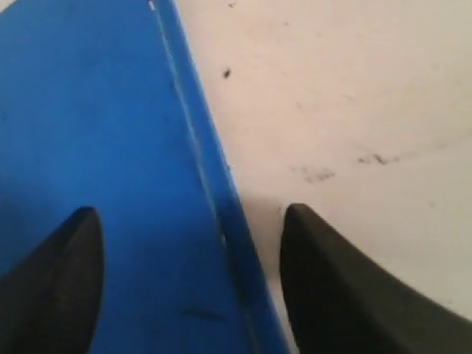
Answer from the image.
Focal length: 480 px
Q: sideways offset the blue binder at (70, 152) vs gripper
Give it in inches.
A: 1.6 inches to the left.
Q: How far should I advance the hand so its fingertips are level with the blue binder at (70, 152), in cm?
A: Close to 4.9 centimetres.
